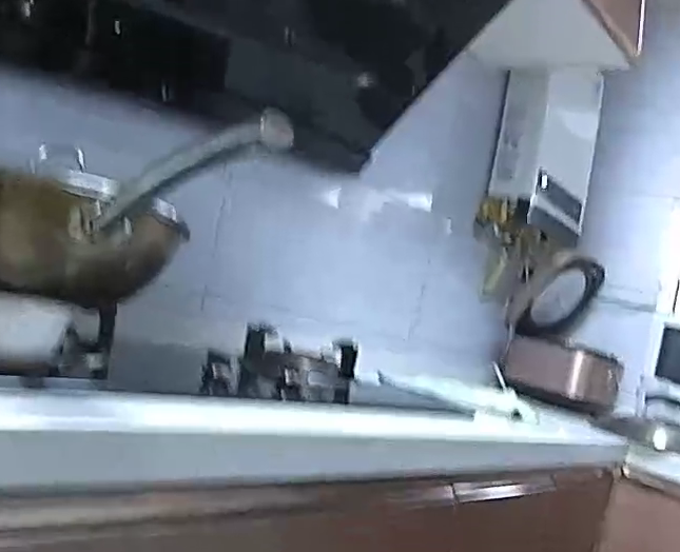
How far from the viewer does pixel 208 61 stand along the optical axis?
0.94 meters

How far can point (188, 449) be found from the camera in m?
0.45

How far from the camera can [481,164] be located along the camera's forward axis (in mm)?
1667

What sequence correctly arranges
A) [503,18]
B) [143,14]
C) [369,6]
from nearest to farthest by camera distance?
1. [143,14]
2. [369,6]
3. [503,18]

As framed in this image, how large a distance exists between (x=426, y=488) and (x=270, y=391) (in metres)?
0.21

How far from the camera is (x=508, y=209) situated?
164.1 cm

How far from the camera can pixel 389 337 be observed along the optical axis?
148.7cm

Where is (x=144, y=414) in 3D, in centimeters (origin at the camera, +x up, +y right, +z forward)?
(-10.1, -15.0, 47.2)

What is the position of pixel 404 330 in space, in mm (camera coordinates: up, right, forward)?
(-127, 151, 1524)

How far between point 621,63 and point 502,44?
0.29 meters

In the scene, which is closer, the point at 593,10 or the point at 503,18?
the point at 593,10

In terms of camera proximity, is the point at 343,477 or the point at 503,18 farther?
the point at 503,18

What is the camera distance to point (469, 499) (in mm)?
758

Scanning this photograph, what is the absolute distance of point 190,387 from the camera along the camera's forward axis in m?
0.63

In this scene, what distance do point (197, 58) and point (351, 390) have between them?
0.55 meters

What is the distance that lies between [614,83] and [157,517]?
1992 mm

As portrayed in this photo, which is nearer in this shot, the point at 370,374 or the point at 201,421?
the point at 201,421

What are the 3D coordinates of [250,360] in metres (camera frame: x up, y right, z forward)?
(-0.113, -0.121, 0.863)

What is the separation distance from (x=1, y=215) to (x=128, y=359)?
0.26 m

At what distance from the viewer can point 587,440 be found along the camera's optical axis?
100.2 cm

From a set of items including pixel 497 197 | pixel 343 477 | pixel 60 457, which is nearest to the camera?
pixel 60 457

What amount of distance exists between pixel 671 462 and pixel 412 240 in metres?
0.75

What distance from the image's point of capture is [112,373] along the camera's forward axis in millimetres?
614
